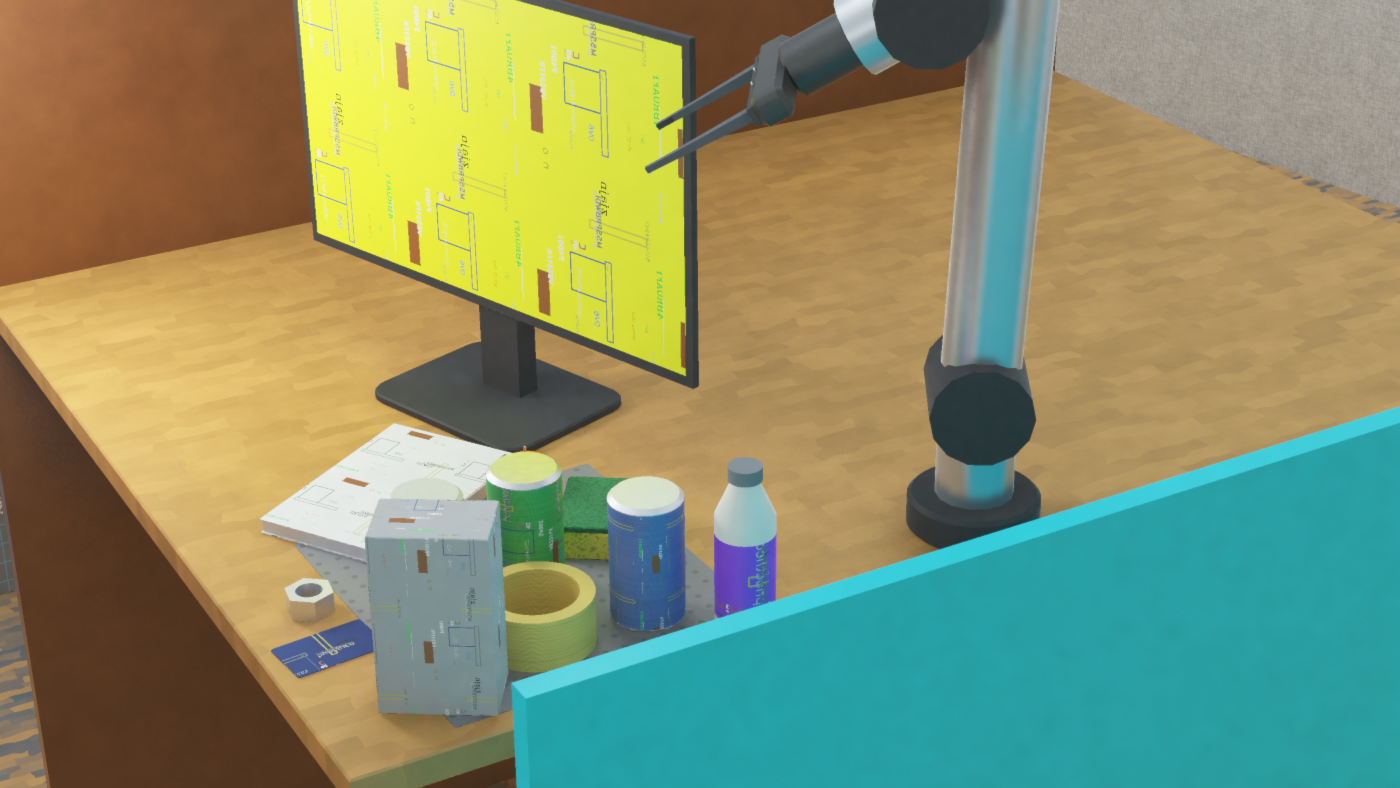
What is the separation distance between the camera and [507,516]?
206.4 cm

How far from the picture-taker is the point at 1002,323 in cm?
210.1

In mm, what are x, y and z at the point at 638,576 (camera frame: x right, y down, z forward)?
(-52, 155, 2034)

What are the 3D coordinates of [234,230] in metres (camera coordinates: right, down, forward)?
(-0.558, -0.196, 2.862)

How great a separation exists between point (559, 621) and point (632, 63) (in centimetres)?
51.8

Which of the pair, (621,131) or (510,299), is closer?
(621,131)

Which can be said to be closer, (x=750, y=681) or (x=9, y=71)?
(x=750, y=681)

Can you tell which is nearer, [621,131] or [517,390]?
[621,131]

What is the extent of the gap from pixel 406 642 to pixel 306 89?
797mm

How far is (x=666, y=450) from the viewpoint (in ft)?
7.764

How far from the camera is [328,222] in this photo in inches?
100.64

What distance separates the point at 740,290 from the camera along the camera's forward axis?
271.5 cm

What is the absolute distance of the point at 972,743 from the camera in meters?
1.678

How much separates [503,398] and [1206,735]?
35.67 inches

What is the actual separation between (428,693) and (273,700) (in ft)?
0.522

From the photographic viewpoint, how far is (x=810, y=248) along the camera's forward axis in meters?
2.822

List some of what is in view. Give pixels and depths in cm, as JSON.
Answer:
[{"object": "box", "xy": [437, 606], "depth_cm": 190.6}, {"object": "bottle", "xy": [744, 541], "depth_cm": 200.5}]

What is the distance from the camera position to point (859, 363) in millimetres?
2541
